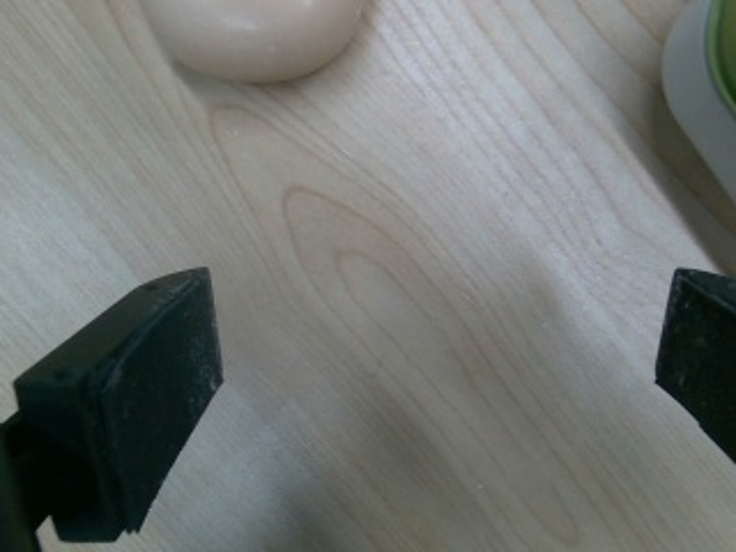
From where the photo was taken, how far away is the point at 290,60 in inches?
4.62

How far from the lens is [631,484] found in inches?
5.10

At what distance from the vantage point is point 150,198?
13.9cm

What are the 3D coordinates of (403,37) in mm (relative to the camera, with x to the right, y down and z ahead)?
(10, -62, 130)

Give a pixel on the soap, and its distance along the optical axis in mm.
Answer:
(251,33), 113 mm

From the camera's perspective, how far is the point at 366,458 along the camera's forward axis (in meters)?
0.14

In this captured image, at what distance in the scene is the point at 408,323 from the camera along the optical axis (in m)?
0.13

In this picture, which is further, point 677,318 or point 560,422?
point 560,422

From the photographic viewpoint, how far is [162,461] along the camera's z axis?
0.08 metres

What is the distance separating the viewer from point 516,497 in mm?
132

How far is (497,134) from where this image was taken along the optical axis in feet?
0.42

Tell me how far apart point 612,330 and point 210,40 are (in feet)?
0.40

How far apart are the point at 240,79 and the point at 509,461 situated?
120 mm

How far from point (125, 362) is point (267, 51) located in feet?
0.26

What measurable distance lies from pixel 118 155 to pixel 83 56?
0.03 metres

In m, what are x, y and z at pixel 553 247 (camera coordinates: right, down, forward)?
(0.049, -0.008, 0.129)

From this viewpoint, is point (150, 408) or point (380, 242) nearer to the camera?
point (150, 408)
